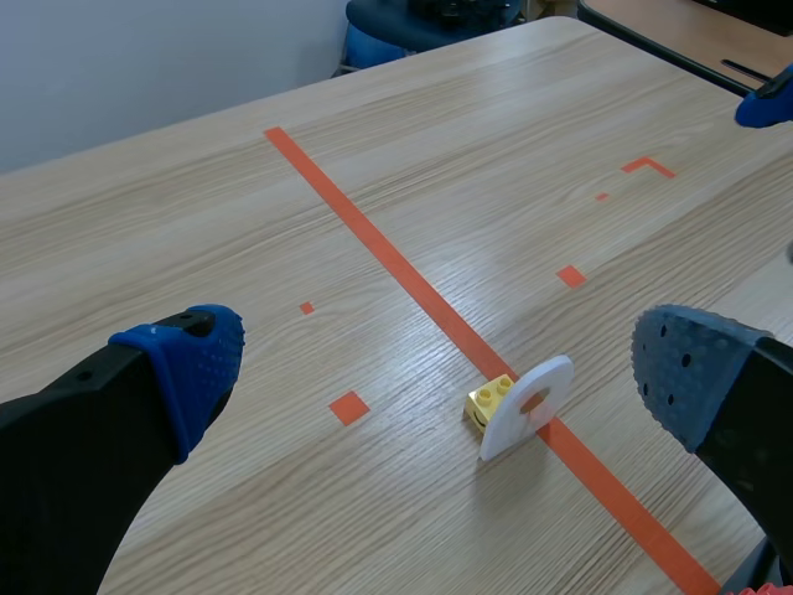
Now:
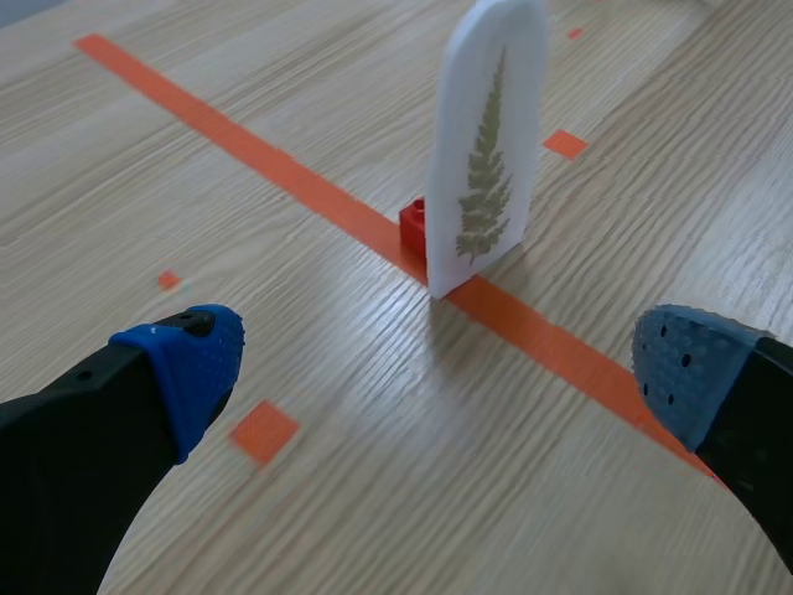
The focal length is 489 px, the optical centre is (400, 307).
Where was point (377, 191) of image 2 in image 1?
[443, 281]
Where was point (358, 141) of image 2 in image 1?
[437, 245]
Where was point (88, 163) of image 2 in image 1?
[267, 220]
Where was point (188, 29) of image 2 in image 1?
[341, 136]
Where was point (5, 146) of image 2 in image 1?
[218, 198]
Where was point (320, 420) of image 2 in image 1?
[380, 410]
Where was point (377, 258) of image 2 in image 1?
[433, 324]
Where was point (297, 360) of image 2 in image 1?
[374, 373]
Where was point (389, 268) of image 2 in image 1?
[439, 332]
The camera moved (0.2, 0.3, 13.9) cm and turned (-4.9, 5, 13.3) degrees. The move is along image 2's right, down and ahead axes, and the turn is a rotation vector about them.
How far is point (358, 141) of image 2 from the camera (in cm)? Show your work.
In image 1: (437, 245)
Lens distortion: small
Corrected for the turn = (437, 245) rotated by (4.9, -5, -13.3) degrees = (375, 200)
Disparity in y = 200 - 141 = 59 px
Pixels from centre = 200 - 307 = -107 px
Depth = (focal length * move down - pixels from centre * move ahead) / disparity = (489 * 0.3 - (-107) * 13.9) / 59 = (146.7 - (-1487.3)) / 59 = 1634 / 59 = 27.7 cm
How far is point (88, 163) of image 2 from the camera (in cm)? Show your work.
In image 1: (267, 220)
Lens distortion: small
Corrected for the turn = (267, 220) rotated by (4.9, -5, -13.3) degrees = (195, 213)
Disparity in x = 195 - 88 = 107 px
Pixels from centre = 195 - 400 = -205 px
Depth = (focal length * move right - pixels from centre * move ahead) / disparity = (489 * 0.2 - (-205) * 13.9) / 107 = (97.8 - (-2849.5)) / 107 = 2947.3 / 107 = 27.5 cm
